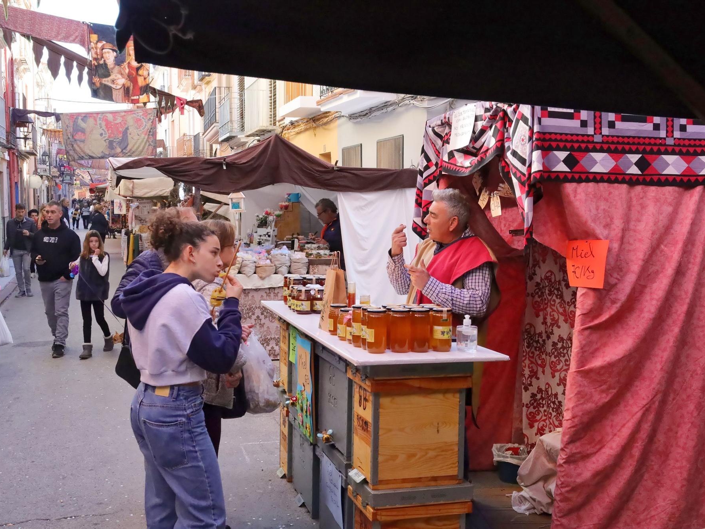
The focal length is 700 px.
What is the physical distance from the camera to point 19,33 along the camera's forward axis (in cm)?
1031

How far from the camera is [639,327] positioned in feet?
12.1

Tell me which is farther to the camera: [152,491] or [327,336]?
[327,336]

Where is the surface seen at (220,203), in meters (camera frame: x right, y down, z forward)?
(-2.89, -1.34, 15.24)

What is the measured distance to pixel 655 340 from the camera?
373cm

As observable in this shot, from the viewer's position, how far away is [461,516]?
11.1 ft

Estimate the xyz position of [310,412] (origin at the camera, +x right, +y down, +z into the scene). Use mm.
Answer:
(-257, 894, 4209)

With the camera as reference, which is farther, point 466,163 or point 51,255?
point 51,255

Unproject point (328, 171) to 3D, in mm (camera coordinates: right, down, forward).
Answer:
(-325, -1246, 9326)

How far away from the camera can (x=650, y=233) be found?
3.71m

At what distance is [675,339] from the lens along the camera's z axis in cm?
370

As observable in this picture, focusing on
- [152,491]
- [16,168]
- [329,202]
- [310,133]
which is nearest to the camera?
[152,491]

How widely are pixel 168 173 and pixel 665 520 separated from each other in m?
6.84

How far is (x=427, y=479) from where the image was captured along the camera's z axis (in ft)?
11.0

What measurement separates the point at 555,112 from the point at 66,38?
948cm

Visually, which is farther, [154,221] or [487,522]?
[487,522]

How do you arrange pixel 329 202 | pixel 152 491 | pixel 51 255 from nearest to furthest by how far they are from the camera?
pixel 152 491
pixel 51 255
pixel 329 202

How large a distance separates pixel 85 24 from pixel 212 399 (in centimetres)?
919

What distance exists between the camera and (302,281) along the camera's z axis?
18.1 feet

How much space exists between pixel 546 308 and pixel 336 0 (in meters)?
4.00

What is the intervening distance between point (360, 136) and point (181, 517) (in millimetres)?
12635

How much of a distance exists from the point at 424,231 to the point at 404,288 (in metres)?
0.70

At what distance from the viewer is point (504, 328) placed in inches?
205
